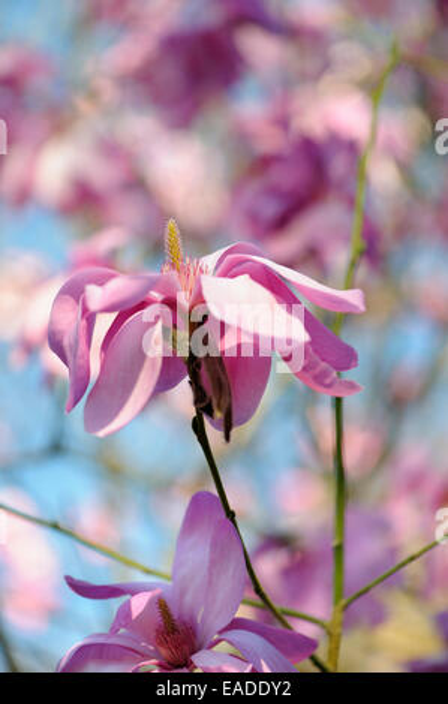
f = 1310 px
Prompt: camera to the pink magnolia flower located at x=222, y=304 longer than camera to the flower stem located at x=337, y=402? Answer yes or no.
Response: no

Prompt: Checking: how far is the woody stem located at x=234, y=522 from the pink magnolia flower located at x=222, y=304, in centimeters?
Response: 13.4cm

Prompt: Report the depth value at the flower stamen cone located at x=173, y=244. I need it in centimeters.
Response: 76.6cm

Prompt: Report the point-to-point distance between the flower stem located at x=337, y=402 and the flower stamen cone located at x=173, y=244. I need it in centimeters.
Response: 16.0cm

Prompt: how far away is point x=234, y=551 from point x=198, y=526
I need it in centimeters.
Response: 3.2cm

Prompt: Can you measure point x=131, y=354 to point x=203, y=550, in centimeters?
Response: 12.1cm

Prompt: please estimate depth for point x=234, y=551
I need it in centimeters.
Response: 73.8cm

